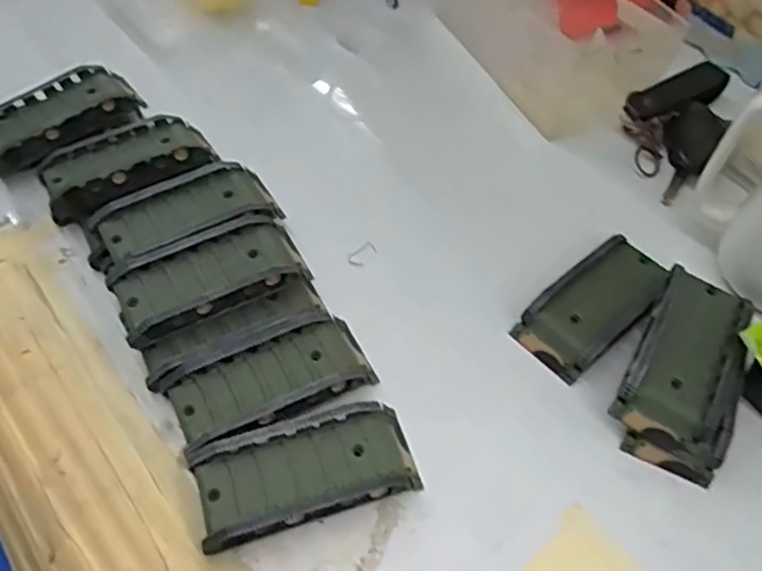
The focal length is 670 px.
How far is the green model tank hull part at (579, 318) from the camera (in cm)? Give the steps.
Endpoints: (536, 358), (644, 254)
True size ≈ 8.2 cm
Size in pixels = √((644 - 536)² + (358 - 254)²) = 150 px
Distance from the camera = focal length × true size / size in pixels = 670 × 8.2 / 150 = 36.6 cm
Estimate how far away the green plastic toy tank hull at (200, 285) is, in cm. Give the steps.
Endpoints: (121, 320), (295, 246)
True size ≈ 10.0 cm
Size in pixels = √((295 - 121)² + (320 - 246)²) = 189 px
Distance from the camera = focal length × true size / size in pixels = 670 × 10.0 / 189 = 35.4 cm
